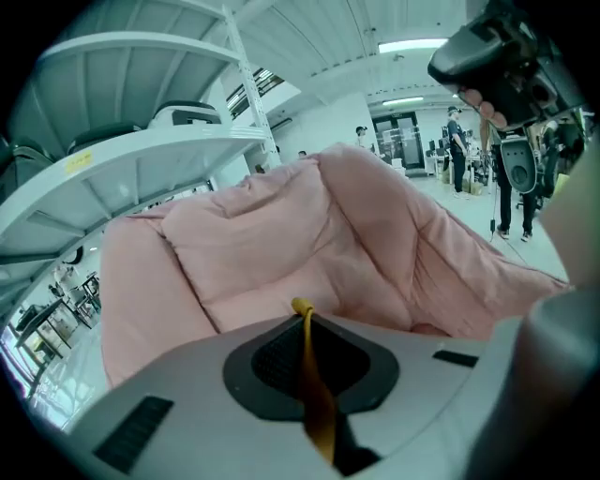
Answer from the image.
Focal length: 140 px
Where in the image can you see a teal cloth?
No teal cloth in this image

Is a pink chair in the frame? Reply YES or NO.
YES

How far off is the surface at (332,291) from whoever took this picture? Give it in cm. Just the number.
28.2

